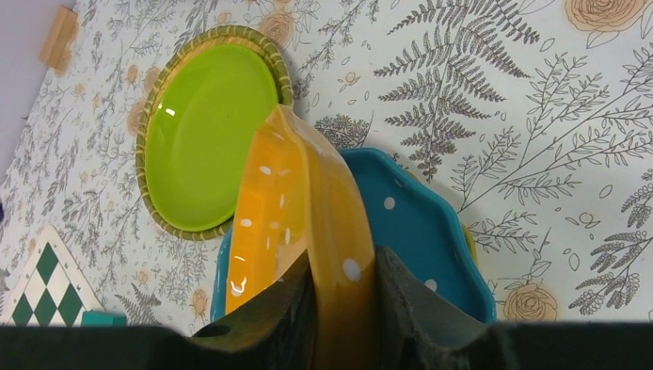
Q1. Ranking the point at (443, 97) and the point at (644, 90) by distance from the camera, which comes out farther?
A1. The point at (443, 97)

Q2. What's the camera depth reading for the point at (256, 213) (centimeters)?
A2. Roughly 20.1 cm

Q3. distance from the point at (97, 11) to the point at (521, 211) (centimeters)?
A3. Roughly 53.7 cm

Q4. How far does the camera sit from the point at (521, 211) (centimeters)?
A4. Roughly 21.9 cm

